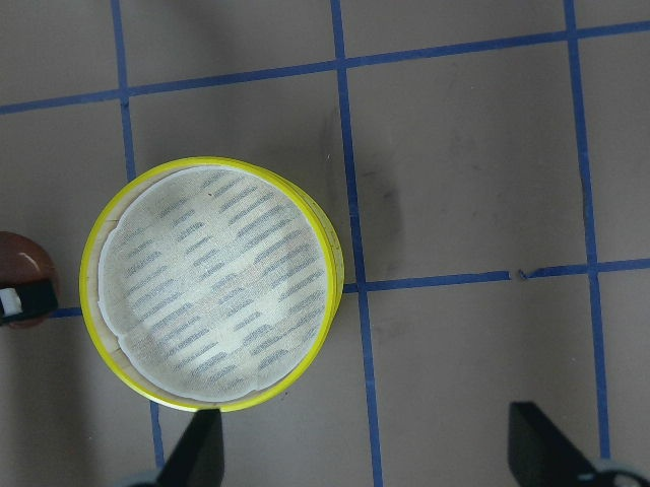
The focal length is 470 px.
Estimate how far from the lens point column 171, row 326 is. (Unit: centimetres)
About 43.5 centimetres.
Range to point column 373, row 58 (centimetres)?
It's 49.4 centimetres away.
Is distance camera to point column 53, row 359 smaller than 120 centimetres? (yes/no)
Yes
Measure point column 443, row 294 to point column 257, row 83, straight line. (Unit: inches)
Roughly 11.9 inches.
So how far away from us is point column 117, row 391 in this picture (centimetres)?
Point column 117, row 391 sits about 53.3 centimetres away.
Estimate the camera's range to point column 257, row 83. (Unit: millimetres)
Around 506 millimetres.
